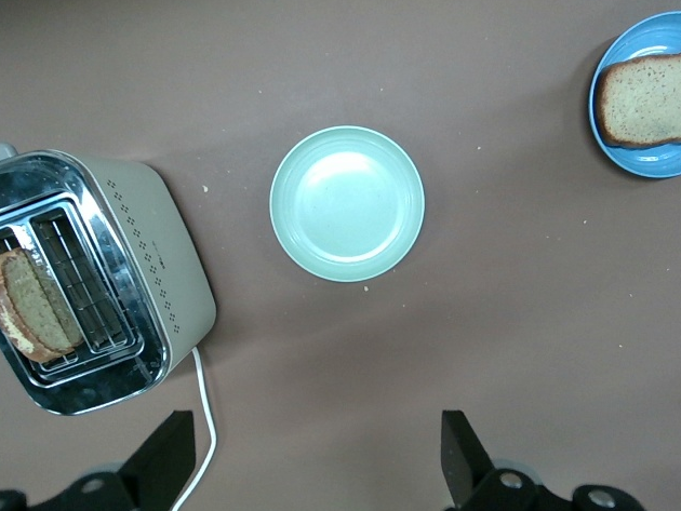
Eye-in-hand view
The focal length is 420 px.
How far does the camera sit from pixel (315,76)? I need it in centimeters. 53.6 cm
